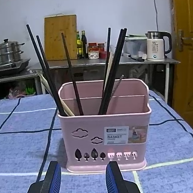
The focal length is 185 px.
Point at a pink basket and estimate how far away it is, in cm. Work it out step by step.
Location: (103, 130)
Edge pixels: (61, 128), (149, 123)
Size in pixels = sqrt((149 - 61)^2 + (128 - 123)^2) = 88 px
Physical size ≈ 13.9 cm
Distance = focal length * physical size / size in pixels = 185 * 13.9 / 88 = 29.2 cm
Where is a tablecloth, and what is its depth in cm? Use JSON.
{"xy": [11, 148], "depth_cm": 41.3}
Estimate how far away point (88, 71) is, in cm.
169.2
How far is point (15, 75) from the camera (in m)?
1.353
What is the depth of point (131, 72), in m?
1.575
